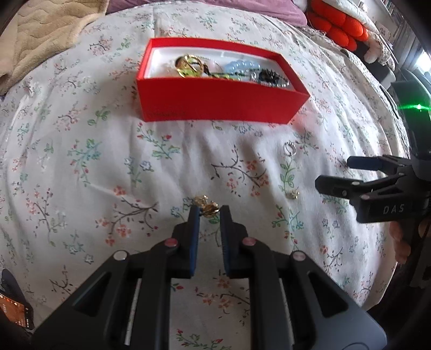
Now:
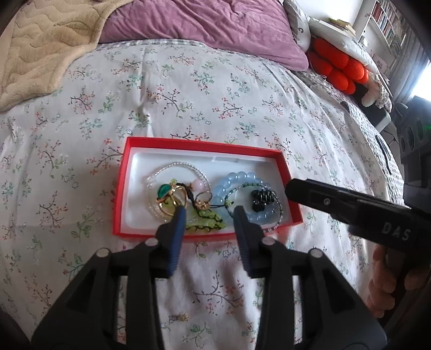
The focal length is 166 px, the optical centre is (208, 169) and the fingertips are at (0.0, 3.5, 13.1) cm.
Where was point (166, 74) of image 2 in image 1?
[175, 19]
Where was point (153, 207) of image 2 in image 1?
[174, 74]
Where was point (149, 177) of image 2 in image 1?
[168, 63]
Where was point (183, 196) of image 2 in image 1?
[199, 69]
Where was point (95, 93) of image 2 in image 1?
[113, 37]
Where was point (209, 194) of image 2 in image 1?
[222, 72]
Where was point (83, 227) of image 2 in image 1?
[102, 113]
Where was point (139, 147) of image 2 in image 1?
[159, 46]
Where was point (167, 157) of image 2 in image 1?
[183, 52]
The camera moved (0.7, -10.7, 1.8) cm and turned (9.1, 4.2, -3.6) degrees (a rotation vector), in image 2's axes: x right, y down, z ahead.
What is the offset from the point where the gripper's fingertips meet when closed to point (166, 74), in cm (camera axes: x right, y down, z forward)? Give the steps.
In image 1: (175, 19)
Lens distortion: too large to triangulate
Depth by eye ≈ 25.8 cm
Right of the camera ≈ -7.6 cm
Down from the camera ≈ -17.2 cm
From the fingertips = (right, down, depth) − fingertips = (-7.6, -17.2, 25.8) − (0.0, 3.5, 13.1) = (-7.6, -20.7, 12.7) cm
Between the fingers? no
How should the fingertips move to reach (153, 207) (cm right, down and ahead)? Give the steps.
In image 1: (174, 74)
Lens distortion: too large to triangulate
Depth by eye ≈ 14.0 cm
Right of the camera ≈ -4.9 cm
Down from the camera ≈ 3.4 cm
From the fingertips = (right, down, depth) − fingertips = (-4.9, 3.4, 14.0) − (0.0, 3.5, 13.1) = (-4.9, -0.1, 0.9) cm
Between the fingers? maybe
